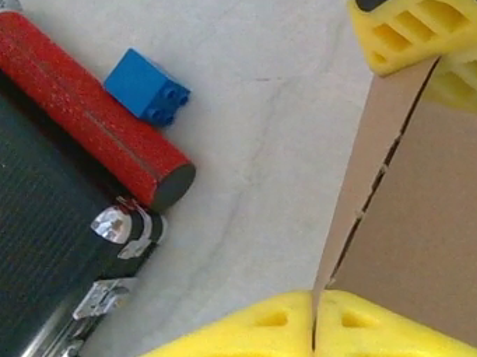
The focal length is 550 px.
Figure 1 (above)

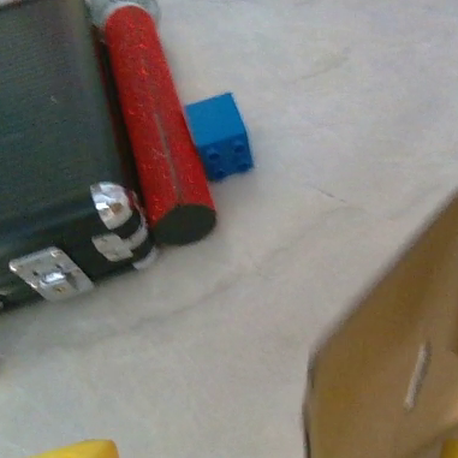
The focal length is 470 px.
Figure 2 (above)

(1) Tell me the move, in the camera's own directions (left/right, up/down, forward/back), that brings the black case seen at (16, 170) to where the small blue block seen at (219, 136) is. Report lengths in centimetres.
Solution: right: 9.8 cm, then up: 3.1 cm, then forward: 4.4 cm
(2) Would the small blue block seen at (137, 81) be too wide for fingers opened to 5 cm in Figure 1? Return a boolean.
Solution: false
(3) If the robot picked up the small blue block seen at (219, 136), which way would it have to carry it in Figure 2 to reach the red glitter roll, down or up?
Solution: down
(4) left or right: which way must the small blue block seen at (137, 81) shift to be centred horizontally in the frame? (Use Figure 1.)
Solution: right
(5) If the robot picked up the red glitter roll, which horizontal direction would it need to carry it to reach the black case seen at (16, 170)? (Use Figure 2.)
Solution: left
